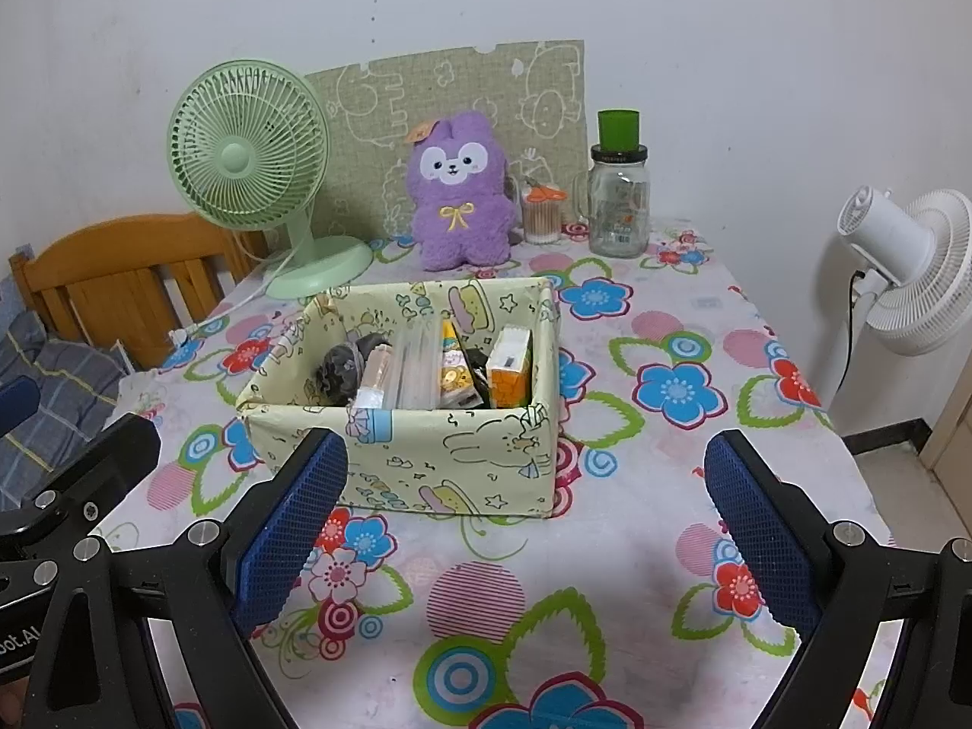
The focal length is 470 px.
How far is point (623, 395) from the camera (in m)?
0.380
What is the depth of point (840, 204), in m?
0.689
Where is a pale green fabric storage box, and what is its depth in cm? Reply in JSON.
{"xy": [483, 461], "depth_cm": 25.1}
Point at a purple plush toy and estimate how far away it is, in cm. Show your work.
Location: (454, 176)
Edge pixels: (410, 196), (503, 186)
Size in pixels = sqrt((503 - 410)^2 + (196 - 186)^2) = 94 px
Real size ≈ 12.6 cm
Depth = focal length * real size / size in pixels = 470 * 12.6 / 94 = 63.0 cm
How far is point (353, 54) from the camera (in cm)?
59.0
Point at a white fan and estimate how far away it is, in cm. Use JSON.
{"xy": [906, 245], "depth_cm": 52.3}
